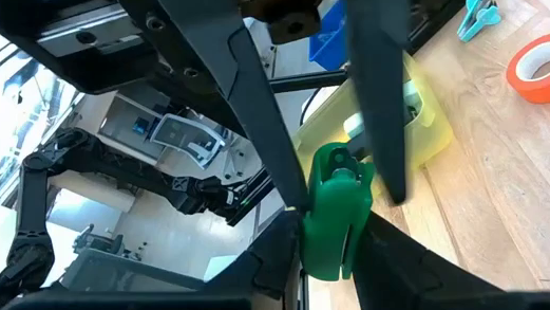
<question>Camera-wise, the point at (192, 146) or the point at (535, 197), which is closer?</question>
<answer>The point at (535, 197), by the look of it.</answer>
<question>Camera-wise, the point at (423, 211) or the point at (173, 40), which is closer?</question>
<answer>The point at (173, 40), by the look of it.</answer>
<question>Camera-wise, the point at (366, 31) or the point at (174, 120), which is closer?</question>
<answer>The point at (366, 31), by the look of it.</answer>
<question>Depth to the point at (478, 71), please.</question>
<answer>Maybe 404 mm.</answer>
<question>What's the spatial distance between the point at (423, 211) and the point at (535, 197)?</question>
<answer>Roughly 114 mm in a straight line.</answer>
